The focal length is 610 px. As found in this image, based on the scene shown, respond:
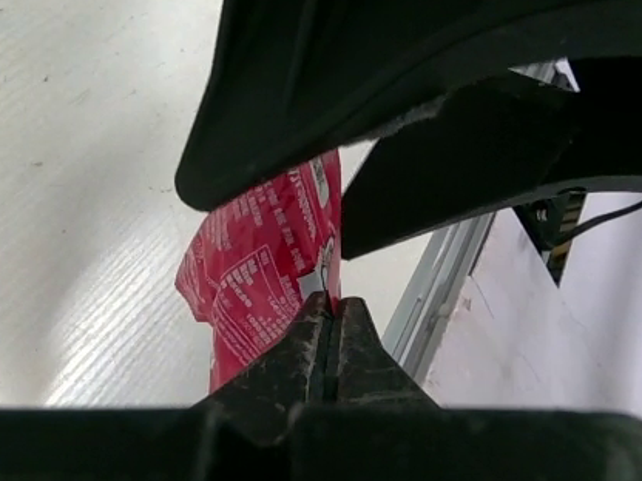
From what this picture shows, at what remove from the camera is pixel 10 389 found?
0.230 metres

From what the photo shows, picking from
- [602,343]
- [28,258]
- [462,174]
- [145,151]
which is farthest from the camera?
[602,343]

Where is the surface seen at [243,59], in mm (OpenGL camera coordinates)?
(-18, 41, -140)

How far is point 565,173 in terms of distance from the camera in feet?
0.521

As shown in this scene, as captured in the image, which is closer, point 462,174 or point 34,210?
point 462,174

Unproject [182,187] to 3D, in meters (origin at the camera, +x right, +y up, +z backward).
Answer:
(-0.032, 0.013, -0.146)

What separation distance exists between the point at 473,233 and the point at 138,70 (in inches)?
10.75

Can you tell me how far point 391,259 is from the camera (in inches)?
15.20

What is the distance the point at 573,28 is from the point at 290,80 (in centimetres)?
5.7

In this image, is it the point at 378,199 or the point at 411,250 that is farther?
the point at 411,250

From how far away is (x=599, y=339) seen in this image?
0.580 m

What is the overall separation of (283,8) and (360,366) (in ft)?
0.268

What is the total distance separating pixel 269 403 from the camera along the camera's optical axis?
0.269ft

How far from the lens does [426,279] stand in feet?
1.345

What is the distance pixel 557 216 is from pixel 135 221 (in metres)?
0.403

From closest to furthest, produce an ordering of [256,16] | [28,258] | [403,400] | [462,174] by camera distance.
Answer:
[403,400] → [256,16] → [462,174] → [28,258]

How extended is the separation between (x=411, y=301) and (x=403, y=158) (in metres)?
0.219

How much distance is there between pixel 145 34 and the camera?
11.60 inches

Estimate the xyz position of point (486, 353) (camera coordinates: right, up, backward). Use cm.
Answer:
(12.2, -8.3, -43.6)

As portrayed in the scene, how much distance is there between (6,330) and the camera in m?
0.233

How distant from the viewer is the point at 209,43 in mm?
319

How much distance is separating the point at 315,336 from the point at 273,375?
0.020 m
